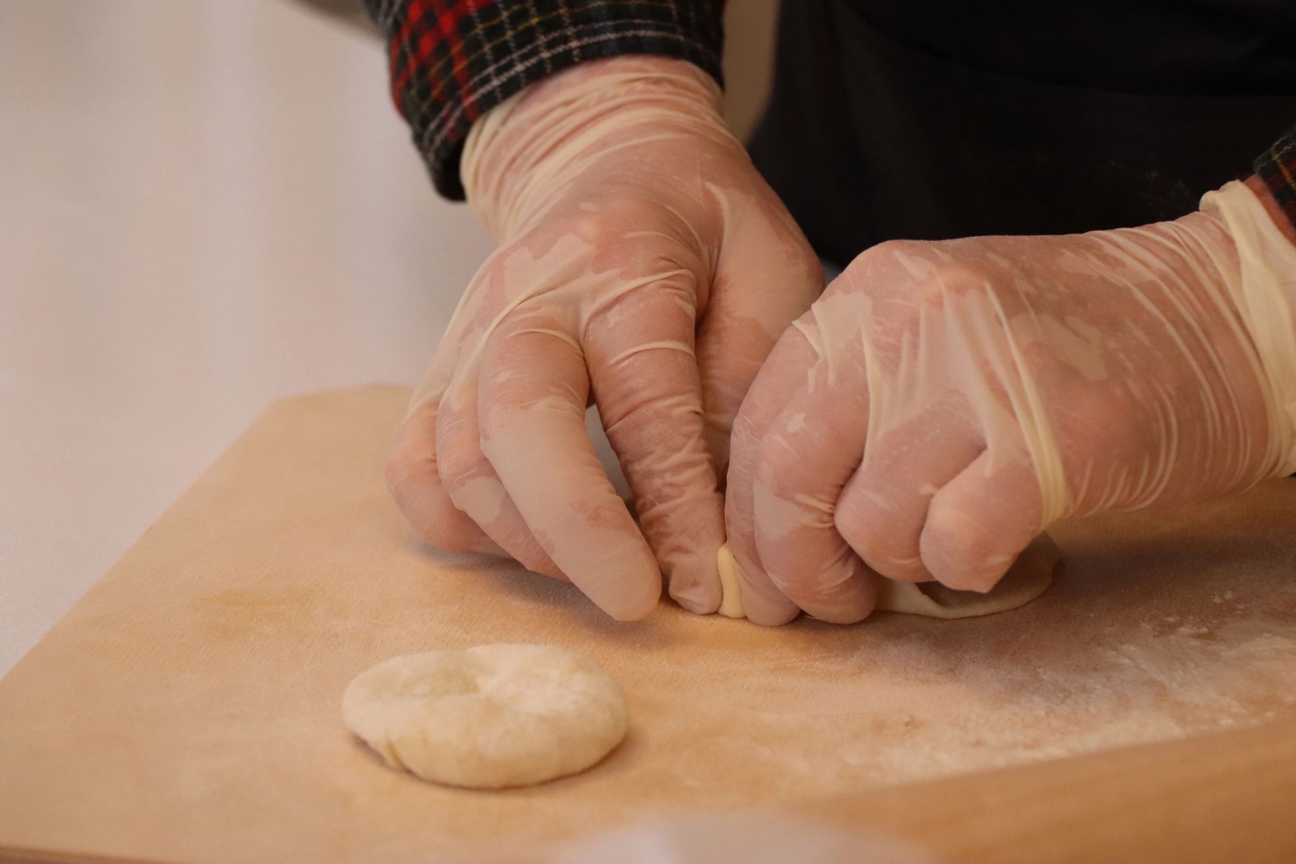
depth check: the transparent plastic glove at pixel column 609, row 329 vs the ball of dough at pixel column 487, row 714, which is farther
transparent plastic glove

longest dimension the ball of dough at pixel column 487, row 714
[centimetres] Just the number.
7.7

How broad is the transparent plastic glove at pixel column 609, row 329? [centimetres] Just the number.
9.9

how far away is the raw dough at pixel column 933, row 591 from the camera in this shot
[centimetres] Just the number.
58.2

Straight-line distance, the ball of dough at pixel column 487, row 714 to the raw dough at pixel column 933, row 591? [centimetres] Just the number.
16.5

